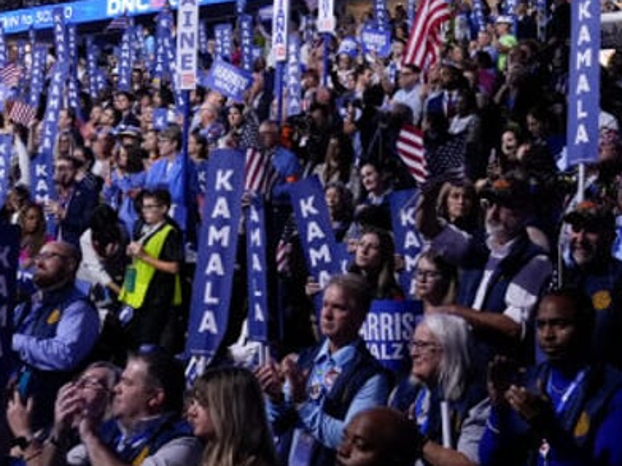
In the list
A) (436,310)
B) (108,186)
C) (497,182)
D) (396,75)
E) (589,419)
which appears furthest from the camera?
(396,75)

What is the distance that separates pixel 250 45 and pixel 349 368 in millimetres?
13676

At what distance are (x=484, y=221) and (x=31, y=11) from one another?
1084 inches

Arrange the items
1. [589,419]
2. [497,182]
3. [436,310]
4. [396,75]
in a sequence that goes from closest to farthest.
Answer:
[589,419] → [436,310] → [497,182] → [396,75]

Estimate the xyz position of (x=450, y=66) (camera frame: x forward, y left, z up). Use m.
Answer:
(10.87, -1.29, 1.54)

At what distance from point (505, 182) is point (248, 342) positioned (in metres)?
1.51

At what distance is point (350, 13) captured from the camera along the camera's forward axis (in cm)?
2749

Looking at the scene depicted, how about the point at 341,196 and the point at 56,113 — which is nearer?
the point at 341,196

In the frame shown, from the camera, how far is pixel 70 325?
5.51m

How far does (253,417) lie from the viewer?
11.7 ft

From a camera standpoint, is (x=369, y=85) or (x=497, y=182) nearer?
(x=497, y=182)

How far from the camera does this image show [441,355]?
4155 mm

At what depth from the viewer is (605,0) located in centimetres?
1912

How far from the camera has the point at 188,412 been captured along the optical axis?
4014 mm

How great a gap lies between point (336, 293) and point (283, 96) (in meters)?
7.36

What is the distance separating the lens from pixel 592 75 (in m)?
6.75

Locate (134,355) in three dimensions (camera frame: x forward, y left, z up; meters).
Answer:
(4.23, 0.63, -0.43)

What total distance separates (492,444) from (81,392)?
4.41ft

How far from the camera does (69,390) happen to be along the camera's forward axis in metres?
3.92

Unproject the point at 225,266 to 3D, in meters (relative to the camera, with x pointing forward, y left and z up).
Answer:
(5.69, 0.41, -0.16)

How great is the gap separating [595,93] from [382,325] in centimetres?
238

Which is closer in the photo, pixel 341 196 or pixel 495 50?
pixel 341 196

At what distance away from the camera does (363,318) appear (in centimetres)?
478
